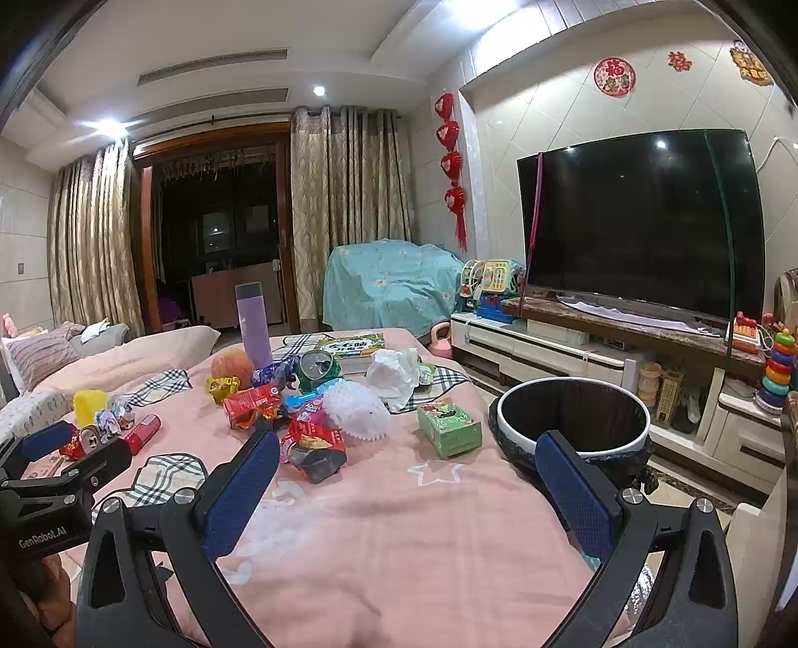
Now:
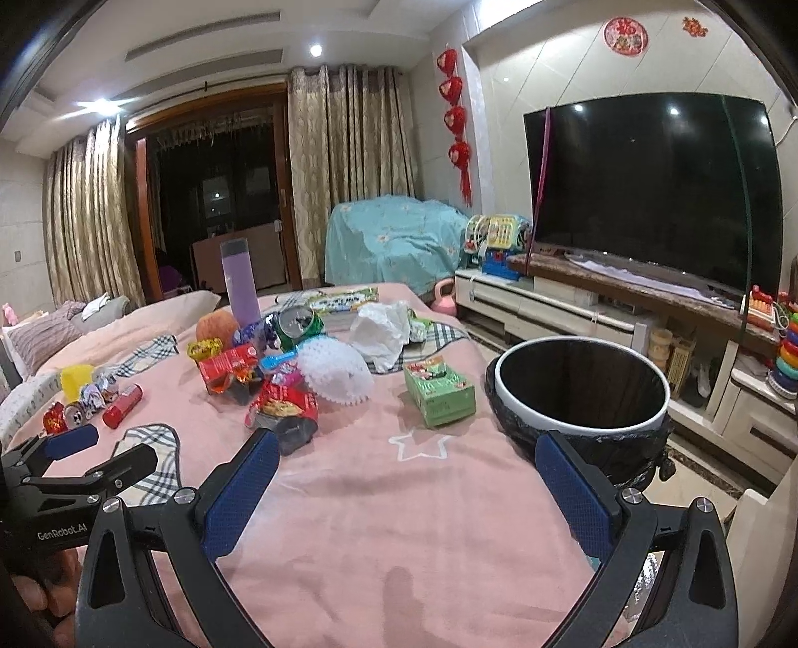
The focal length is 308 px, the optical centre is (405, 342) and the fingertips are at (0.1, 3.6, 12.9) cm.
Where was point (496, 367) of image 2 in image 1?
[497, 405]
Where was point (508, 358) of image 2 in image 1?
[508, 398]
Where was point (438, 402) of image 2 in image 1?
[451, 436]
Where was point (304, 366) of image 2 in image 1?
[331, 406]
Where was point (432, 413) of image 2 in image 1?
[446, 446]
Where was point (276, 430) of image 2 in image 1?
[304, 461]
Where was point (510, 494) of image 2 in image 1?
[517, 508]
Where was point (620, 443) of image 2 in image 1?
[606, 463]
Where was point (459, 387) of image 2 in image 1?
[467, 423]
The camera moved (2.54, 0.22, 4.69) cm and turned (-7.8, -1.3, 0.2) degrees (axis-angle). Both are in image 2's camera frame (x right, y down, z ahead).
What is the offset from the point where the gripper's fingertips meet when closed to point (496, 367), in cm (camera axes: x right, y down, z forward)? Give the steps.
In image 1: (497, 405)
Lens distortion: small
Corrected for the turn = (497, 405) rotated by (7.8, 1.3, -0.2) degrees = (503, 362)
Shift in x = 503 - 496 = 7 px, too small to triangulate
Estimated depth ~ 32.3 cm
Right of the camera ~ 9.8 cm
Down from the camera ~ 2.7 cm
Offset = (right, down, depth) - fingertips = (9.8, 2.7, 32.3) - (0.1, 3.6, 12.9) = (9.7, -0.9, 19.4) cm
Would the fingertips close on that exact spot? no
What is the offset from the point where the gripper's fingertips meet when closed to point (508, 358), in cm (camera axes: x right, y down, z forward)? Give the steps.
In image 1: (508, 398)
Lens distortion: small
Corrected for the turn = (508, 398) rotated by (7.8, 1.3, -0.2) degrees = (514, 355)
Shift in x = 514 - 508 = 6 px, too small to triangulate
Estimated depth ~ 34.6 cm
Right of the camera ~ 12.1 cm
Down from the camera ~ 1.9 cm
Offset = (right, down, depth) - fingertips = (12.1, 1.9, 34.6) - (0.1, 3.6, 12.9) = (12.0, -1.7, 21.7) cm
Would the fingertips close on that exact spot? no
